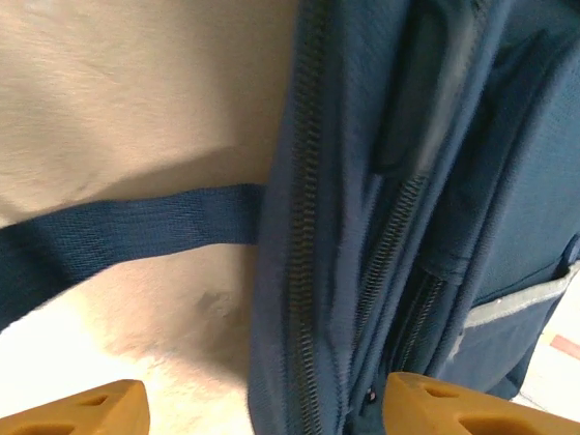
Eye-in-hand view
**Forward distance along the tool axis, fingertips to the loose backpack strap at (x=87, y=243)?**
4.6 cm.

**Which vertical way does the arm shift, in its camera's picture, to aim straight at the loose backpack strap at (x=87, y=243)?**
Up.

**I'm aiming for the loose backpack strap at (x=87, y=243): left or right from here?**
Left.

